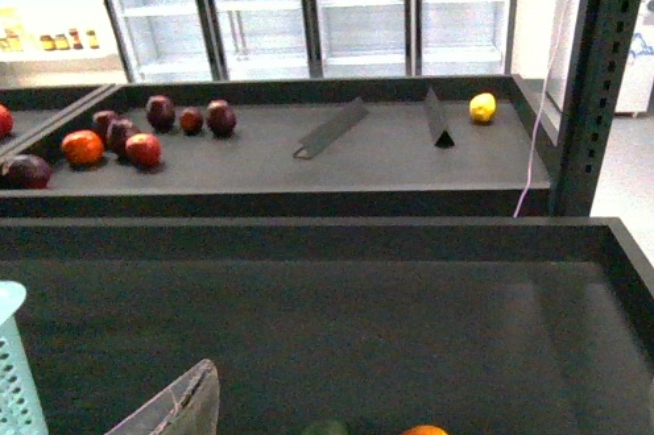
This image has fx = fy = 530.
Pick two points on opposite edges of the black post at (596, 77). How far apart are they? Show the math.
Physical span ≈ 7.0 cm
Edge pixels: (569, 71), (619, 83)
Span in pixels = √((619 − 569)² + (83 − 71)²) = 51 px
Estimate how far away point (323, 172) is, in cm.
114.4
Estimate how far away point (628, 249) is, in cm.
76.2
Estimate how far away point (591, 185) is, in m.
0.822
